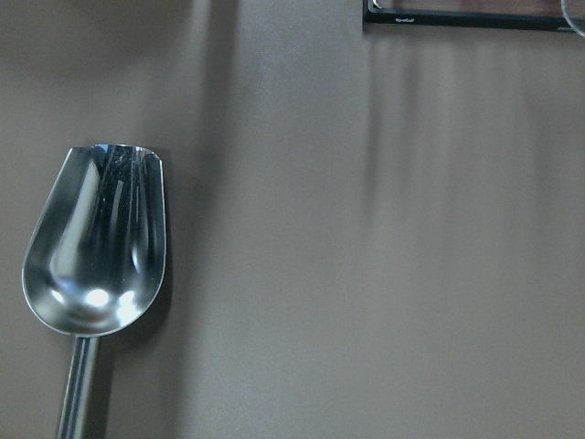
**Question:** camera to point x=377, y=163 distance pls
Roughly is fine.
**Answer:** I'd say 0.36 m.

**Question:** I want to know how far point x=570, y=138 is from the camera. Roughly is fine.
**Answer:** That's 0.37 m.

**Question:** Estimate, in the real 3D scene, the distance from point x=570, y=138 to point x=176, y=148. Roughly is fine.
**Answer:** The distance is about 0.34 m.

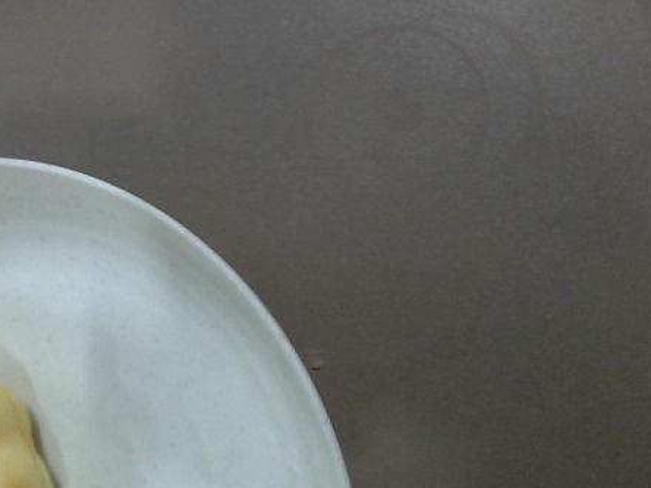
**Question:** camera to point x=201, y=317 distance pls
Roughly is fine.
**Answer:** I'd say 0.18 m.

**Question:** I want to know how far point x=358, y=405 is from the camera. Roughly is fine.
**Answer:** That's 0.21 m.

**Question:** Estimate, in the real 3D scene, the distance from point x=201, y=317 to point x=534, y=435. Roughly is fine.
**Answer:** The distance is about 0.10 m.

